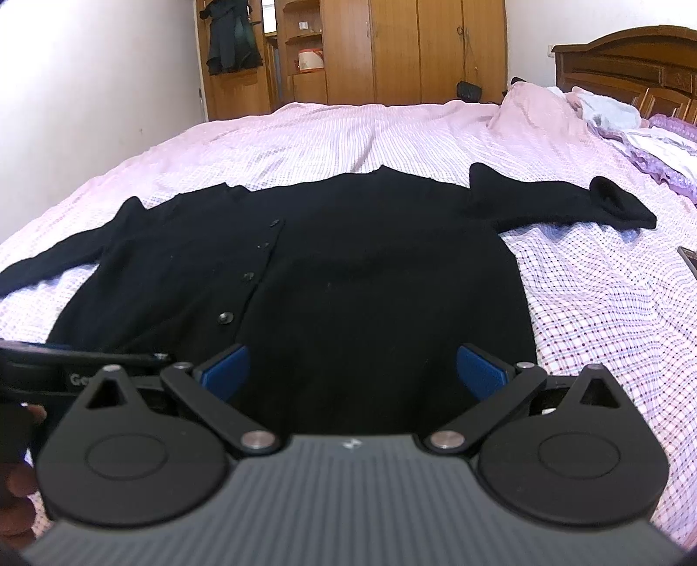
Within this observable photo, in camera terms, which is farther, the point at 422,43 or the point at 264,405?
the point at 422,43

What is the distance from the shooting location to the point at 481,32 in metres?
2.276

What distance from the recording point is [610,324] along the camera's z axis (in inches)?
7.16

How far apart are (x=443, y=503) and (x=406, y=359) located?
0.467 feet

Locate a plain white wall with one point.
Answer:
(87, 87)

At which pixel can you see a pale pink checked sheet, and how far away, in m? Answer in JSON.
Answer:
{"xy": [610, 304], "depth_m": 0.198}

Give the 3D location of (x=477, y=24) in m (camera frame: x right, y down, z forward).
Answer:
(1.170, -2.360, 2.237)

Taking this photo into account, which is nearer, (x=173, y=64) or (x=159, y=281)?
(x=159, y=281)

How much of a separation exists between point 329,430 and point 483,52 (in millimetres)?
3367

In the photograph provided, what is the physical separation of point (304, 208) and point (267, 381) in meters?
0.250

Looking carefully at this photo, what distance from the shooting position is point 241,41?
2.595m

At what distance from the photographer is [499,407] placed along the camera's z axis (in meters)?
0.068

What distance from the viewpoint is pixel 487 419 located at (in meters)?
0.064

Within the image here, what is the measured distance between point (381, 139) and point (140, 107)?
2.807 m

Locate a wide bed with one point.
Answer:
[392, 130]

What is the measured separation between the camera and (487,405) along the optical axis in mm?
69

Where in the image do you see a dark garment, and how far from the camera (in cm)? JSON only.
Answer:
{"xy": [230, 39], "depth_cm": 252.3}

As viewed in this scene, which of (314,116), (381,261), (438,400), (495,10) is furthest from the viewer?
(495,10)

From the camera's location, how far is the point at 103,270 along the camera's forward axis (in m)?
0.297

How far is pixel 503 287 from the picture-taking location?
22.8 cm

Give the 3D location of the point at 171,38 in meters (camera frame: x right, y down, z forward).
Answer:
(-1.932, -2.526, 2.409)

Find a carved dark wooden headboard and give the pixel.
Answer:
(631, 65)
